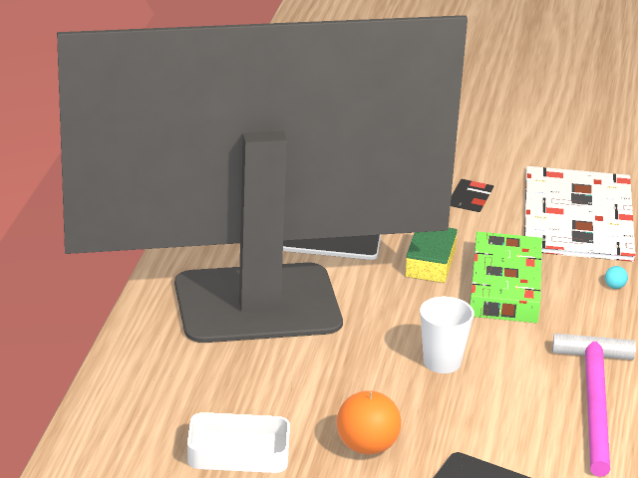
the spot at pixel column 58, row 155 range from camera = 457 cm
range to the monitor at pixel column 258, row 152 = 249 cm
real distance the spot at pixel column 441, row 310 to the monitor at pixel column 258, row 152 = 33 cm
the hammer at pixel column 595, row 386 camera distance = 248 cm
